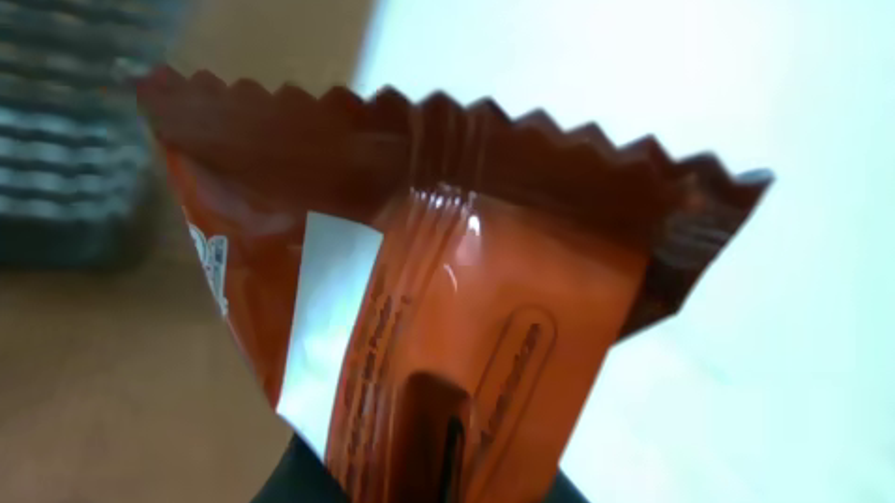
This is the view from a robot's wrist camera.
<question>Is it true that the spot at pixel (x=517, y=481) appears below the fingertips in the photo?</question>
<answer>yes</answer>
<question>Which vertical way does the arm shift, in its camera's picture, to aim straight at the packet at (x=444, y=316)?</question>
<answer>up</answer>
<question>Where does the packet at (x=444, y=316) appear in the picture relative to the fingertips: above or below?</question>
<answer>above</answer>
